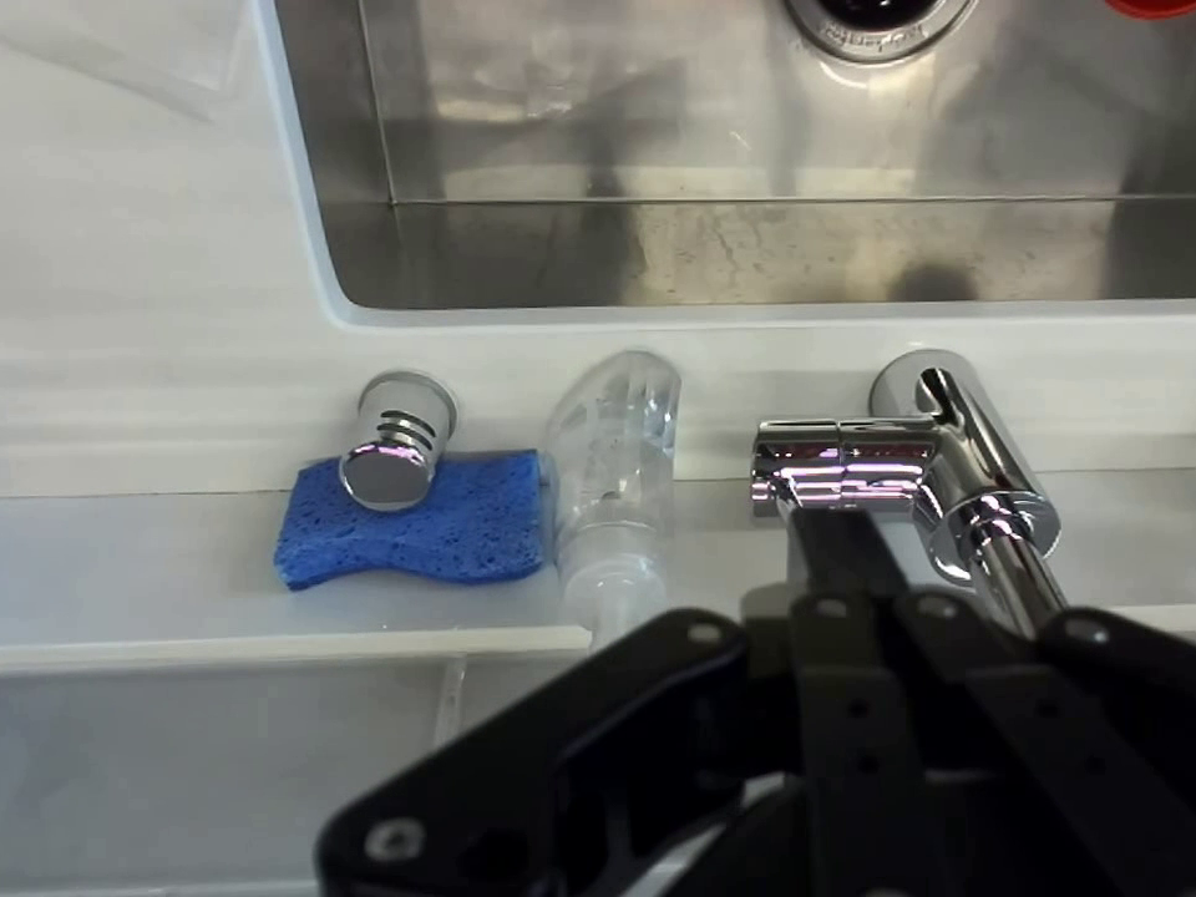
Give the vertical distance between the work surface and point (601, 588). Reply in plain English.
Its height is 5.1 in.

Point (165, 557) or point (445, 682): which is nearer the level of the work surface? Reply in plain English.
Point (165, 557) is lower.

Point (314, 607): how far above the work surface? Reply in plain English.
It's 3.3 in up.

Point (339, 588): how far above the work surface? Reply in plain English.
Its height is 2.9 in.

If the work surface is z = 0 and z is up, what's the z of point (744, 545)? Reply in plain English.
It's 2.0 in up.

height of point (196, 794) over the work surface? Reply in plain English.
It's 6.4 in up.

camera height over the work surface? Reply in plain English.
It's 14.9 in up.

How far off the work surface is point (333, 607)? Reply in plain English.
It's 3.4 in up.

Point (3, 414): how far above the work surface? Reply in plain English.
Its height is 0.0 in.

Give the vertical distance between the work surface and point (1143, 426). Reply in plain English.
Its height is 0.0 in.

